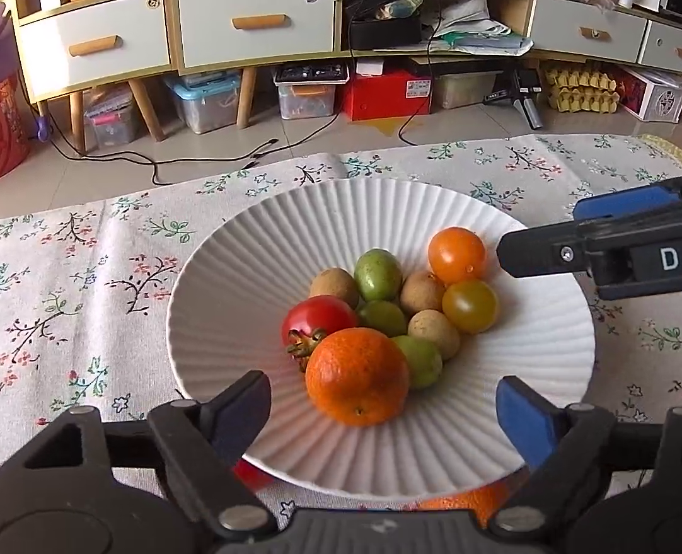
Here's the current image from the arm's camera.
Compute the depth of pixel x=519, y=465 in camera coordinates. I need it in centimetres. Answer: ~15.6 centimetres
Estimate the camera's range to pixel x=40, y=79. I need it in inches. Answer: ~34.6 inches
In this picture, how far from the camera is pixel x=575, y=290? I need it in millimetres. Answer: ~229 millimetres
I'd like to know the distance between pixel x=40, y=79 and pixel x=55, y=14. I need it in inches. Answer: ~6.5 inches
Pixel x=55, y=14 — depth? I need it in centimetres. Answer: ~78.6 centimetres
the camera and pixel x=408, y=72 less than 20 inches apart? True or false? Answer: false
